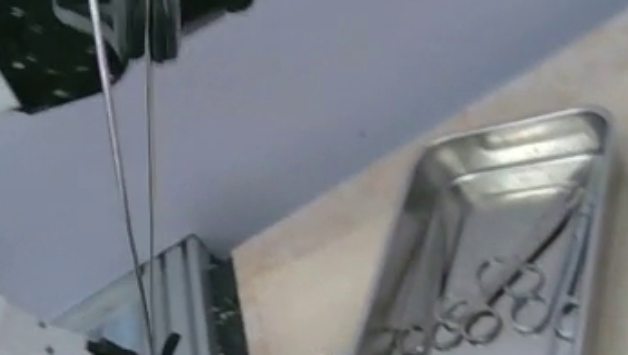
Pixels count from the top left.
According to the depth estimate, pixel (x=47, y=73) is 0.334m from the camera.
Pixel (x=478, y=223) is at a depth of 0.660m.
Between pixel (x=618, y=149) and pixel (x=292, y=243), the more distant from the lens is pixel (x=292, y=243).
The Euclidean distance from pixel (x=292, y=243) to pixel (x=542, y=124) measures 0.246m.
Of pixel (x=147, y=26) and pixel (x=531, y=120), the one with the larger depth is pixel (x=531, y=120).
